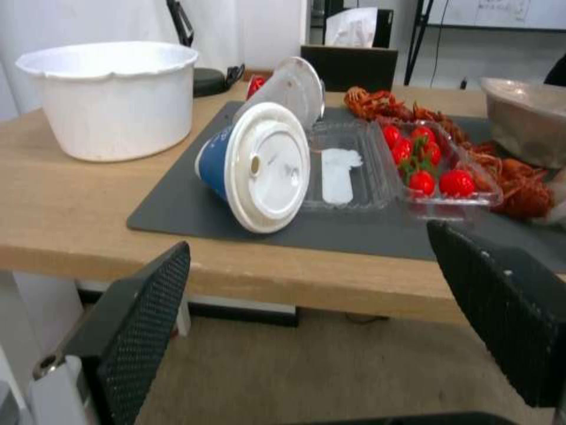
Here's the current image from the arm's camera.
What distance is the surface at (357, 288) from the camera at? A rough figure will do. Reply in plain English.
The distance from the camera to the surface at (357, 288) comes out to 22cm.

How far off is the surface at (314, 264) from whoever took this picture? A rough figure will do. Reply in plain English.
The distance from the camera to the surface at (314, 264) is 24cm.

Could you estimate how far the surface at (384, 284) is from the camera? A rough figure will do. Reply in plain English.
The distance from the camera to the surface at (384, 284) comes out to 22cm.

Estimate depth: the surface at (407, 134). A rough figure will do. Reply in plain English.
The camera is separated from the surface at (407, 134) by 44cm.

